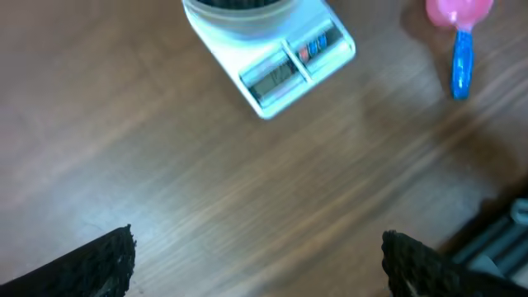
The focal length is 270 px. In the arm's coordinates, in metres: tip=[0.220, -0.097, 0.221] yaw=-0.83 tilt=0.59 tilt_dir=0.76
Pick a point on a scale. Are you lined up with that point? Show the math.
Scale: at (281, 44)
Spot straight below the gripper: (266, 202)
Offset right in the picture ~ 0.017 m
Offset up in the picture ~ 0.192 m
Picture right, in the arm's axes = (cos(yaw), sin(yaw)) = (cos(-0.83), sin(-0.83)) = (0.675, -0.738)
Picture up, in the arm's axes = (-sin(yaw), cos(yaw)) = (0.738, 0.675)
Move = offset right * picture right + offset up * picture up = 0.017 * (0.675, -0.738) + 0.192 * (0.738, 0.675) = (0.153, 0.117) m
New position = tip + move = (0.220, -0.097) + (0.153, 0.117) = (0.373, 0.020) m
Length of the move = sqrt(0.153**2 + 0.117**2) = 0.193 m
Lined up (within 0.02 m)? 0.193 >= 0.02, so no
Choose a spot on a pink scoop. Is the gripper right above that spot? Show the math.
Pink scoop: at (459, 13)
Spot straight below the gripper: (266, 202)
Offset right in the picture ~ 0.237 m
Offset up in the picture ~ 0.234 m
Picture right, in the arm's axes = (cos(yaw), sin(yaw)) = (cos(-0.83), sin(-0.83)) = (0.675, -0.738)
Picture up, in the arm's axes = (-sin(yaw), cos(yaw)) = (0.738, 0.675)
Move = offset right * picture right + offset up * picture up = 0.237 * (0.675, -0.738) + 0.234 * (0.738, 0.675) = (0.333, -0.017) m
New position = tip + move = (0.220, -0.097) + (0.333, -0.017) = (0.553, -0.114) m
Length of the move = sqrt(0.333**2 + (-0.017)**2) = 0.333 m
Lined up (within 0.02 m)? 0.333 >= 0.02, so no
